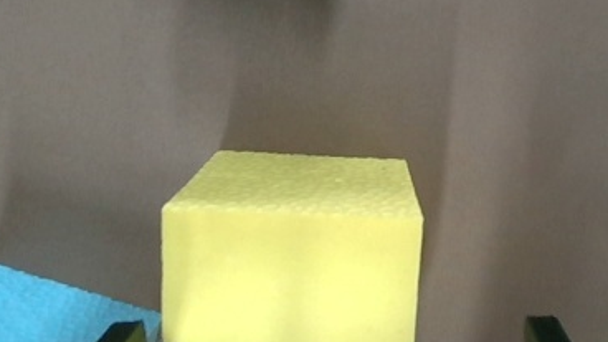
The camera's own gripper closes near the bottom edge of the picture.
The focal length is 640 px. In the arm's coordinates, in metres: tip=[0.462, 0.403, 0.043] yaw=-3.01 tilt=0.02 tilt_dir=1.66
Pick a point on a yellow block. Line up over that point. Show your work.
Yellow block: at (289, 303)
Going straight down, the gripper lands at: (336, 329)
Offset right in the picture ≈ -0.009 m
Offset up in the picture ≈ 0.016 m
Picture right, in the arm's axes = (cos(yaw), sin(yaw)) = (cos(-3.01), sin(-3.01)) = (-0.991, -0.131)
Picture up, in the arm's axes = (-sin(yaw), cos(yaw)) = (0.131, -0.991)
Move = offset right × picture right + offset up × picture up = -0.009 × (-0.991, -0.131) + 0.016 × (0.131, -0.991) = (0.011, -0.015) m
New position = tip + move = (0.462, 0.403) + (0.011, -0.015) = (0.473, 0.388) m
Length of the move = √(0.011² + (-0.015)²) = 0.019 m
Lined up already (within 0.02 m)? 0.019 < 0.02, so yes
